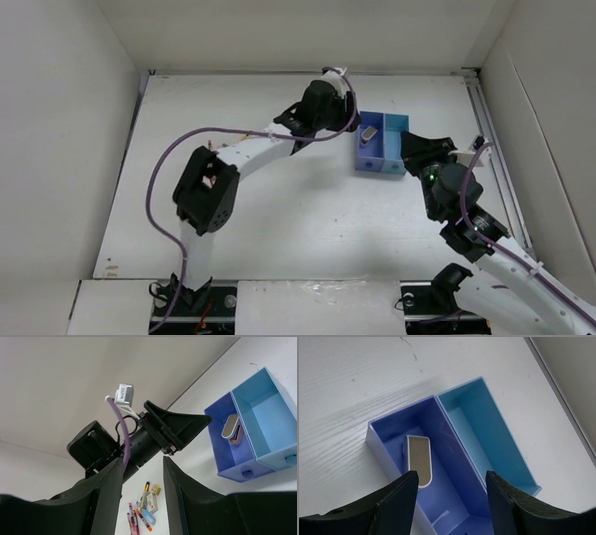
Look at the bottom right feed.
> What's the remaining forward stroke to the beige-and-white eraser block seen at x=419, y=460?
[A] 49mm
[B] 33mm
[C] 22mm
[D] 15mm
[A] 49mm
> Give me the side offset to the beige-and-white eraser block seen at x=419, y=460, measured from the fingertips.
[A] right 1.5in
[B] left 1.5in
[B] left 1.5in
